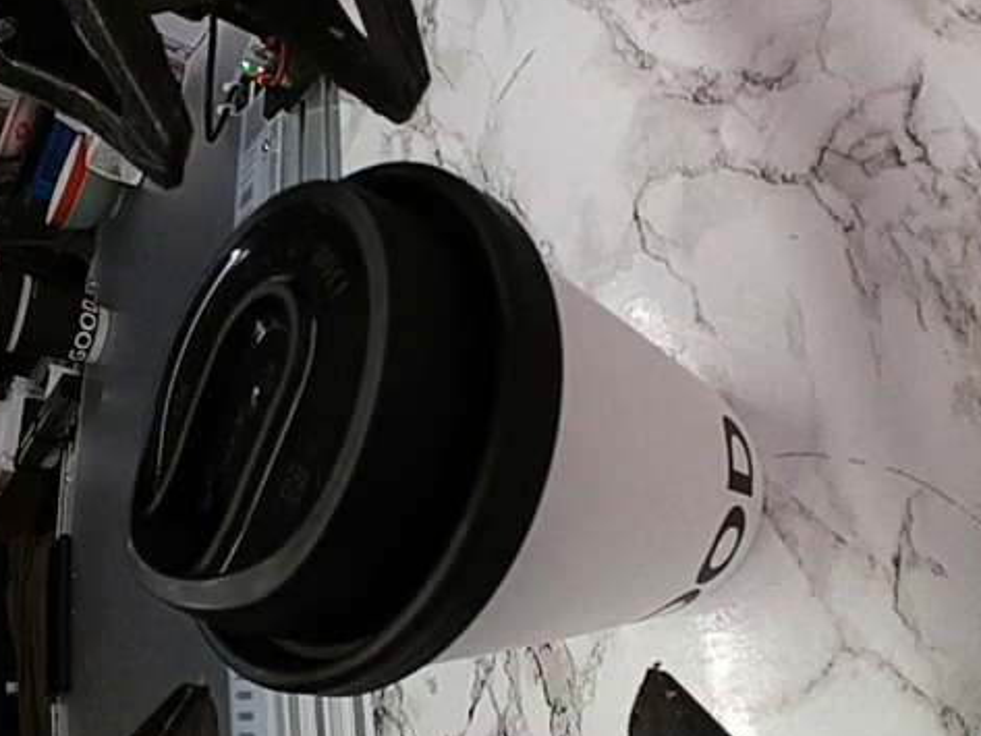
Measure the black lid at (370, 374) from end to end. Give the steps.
Physical size ~ 8.0 cm
Endpoints: (280, 687), (431, 169)
Size in pixels = sqrt((431 - 280)**2 + (687 - 169)**2) = 540 px
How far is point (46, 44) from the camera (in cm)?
12.8
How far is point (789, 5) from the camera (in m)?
0.185
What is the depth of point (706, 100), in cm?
20.5
